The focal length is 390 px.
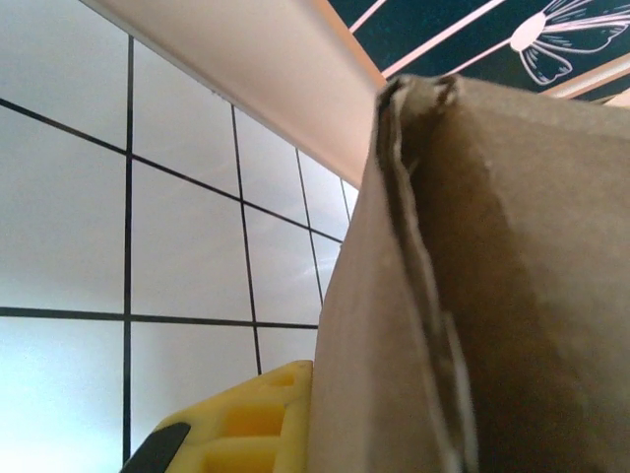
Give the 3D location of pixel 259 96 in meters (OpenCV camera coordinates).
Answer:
(-0.053, -0.141, 0.383)

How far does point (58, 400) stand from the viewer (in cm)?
16.5

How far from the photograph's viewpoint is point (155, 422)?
19.7 cm

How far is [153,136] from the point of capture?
25.9 cm

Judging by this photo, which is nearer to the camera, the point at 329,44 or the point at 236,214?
the point at 236,214

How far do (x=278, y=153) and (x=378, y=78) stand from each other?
0.427ft

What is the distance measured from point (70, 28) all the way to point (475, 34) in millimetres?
338

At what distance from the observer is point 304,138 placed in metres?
0.45

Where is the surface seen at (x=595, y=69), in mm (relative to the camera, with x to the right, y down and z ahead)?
(323, -194, 442)

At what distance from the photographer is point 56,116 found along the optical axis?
0.20 m

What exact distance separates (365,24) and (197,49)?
14.6 cm

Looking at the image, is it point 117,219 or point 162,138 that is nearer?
point 117,219

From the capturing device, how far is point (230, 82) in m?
0.36

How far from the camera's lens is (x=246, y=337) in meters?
0.27

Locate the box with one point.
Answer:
[511, 297]

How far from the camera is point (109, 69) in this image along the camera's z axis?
0.25 m

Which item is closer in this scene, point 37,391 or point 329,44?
point 37,391
